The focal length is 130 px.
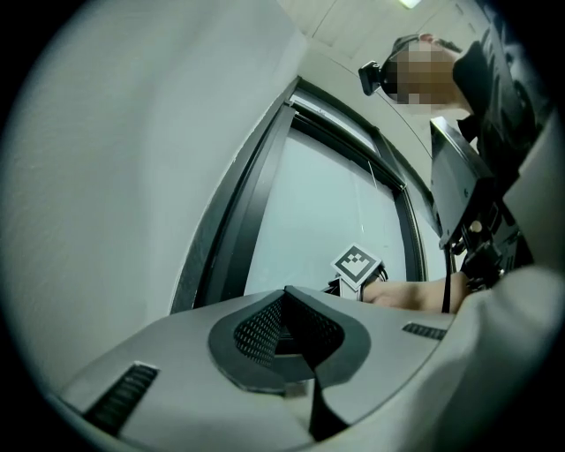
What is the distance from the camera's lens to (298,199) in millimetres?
398

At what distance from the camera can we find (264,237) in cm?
31.4

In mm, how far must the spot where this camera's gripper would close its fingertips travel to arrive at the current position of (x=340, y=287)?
121

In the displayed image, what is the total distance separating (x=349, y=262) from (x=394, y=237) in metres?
0.586

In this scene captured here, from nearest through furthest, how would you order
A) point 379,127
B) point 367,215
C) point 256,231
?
point 256,231 → point 367,215 → point 379,127

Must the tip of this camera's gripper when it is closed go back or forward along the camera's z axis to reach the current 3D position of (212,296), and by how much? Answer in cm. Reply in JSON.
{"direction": "forward", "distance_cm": 6.4}

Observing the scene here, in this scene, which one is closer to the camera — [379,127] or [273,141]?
[273,141]

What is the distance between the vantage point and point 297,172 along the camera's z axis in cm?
43.7

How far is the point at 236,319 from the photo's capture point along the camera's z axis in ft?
0.201

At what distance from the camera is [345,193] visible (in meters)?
0.508

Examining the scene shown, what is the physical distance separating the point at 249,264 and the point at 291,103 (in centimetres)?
64.1

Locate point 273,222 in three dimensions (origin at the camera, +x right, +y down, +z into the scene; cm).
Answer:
(-2.8, -0.8, 33.7)

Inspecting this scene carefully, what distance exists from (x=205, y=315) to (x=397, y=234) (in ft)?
2.825

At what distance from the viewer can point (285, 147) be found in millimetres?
463

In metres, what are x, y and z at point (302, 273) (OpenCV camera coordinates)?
(0.046, 0.120, 0.320)

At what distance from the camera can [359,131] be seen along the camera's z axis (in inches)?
43.48

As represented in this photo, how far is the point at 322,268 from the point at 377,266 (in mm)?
179

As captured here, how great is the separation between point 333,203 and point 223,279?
0.412 meters

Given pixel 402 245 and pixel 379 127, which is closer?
pixel 402 245

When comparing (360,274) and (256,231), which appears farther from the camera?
(256,231)

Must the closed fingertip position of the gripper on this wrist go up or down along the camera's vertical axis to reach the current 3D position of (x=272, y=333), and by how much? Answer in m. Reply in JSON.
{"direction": "down", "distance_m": 0.029}

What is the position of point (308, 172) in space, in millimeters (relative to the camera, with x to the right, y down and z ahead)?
(89, -192, 461)

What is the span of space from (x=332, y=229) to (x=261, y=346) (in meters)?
0.384

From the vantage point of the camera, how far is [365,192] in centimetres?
58.5

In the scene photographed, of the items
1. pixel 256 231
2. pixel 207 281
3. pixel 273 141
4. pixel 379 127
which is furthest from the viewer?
pixel 379 127

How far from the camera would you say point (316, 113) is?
466 millimetres

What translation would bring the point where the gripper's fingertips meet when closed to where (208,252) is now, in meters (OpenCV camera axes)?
(-0.118, -0.013, 0.068)
